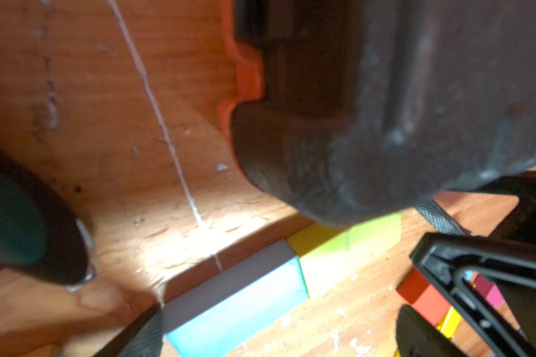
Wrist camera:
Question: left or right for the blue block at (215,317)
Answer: left

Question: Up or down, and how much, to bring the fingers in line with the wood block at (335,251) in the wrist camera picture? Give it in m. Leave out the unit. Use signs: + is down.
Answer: -0.014

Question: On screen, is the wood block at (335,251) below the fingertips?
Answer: no

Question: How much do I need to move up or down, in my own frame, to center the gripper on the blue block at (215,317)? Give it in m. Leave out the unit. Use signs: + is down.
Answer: -0.005

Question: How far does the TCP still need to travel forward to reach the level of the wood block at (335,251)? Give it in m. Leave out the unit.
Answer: 0.021

